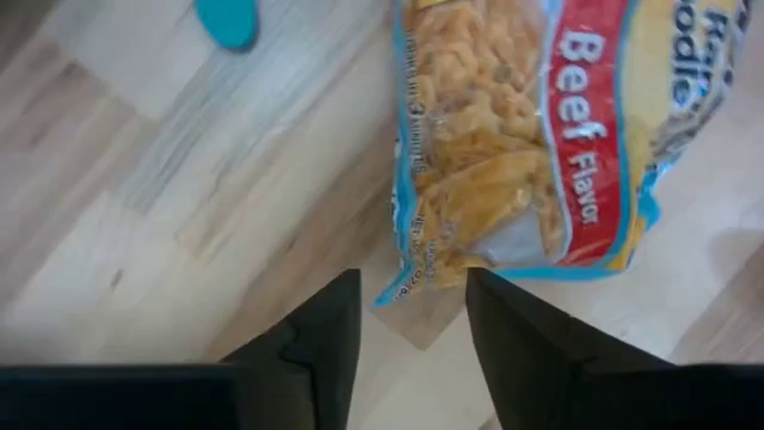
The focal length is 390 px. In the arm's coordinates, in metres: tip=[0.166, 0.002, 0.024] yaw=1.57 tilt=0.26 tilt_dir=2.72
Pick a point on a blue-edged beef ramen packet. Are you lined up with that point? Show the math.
Blue-edged beef ramen packet: pixel (524, 131)
Going straight down, the gripper lands at: (416, 280)
Offset right in the picture ~ 0.023 m
Offset up in the picture ~ 0.041 m
Picture right, in the arm's axes = (cos(yaw), sin(yaw)) = (cos(1.57), sin(1.57)) = (0.001, 1.000)
Picture up, in the arm's axes = (-sin(yaw), cos(yaw)) = (-1.000, 0.001)
Move = offset right * picture right + offset up * picture up = 0.023 * (0.001, 1.000) + 0.041 * (-1.000, 0.001) = (-0.041, 0.023) m
Goal = tip + move = (0.166, 0.002) + (-0.041, 0.023) = (0.125, 0.025) m
Length of the move = sqrt((-0.041)**2 + 0.023**2) = 0.047 m
Lined up (within 0.02 m)? 0.047 >= 0.02, so no
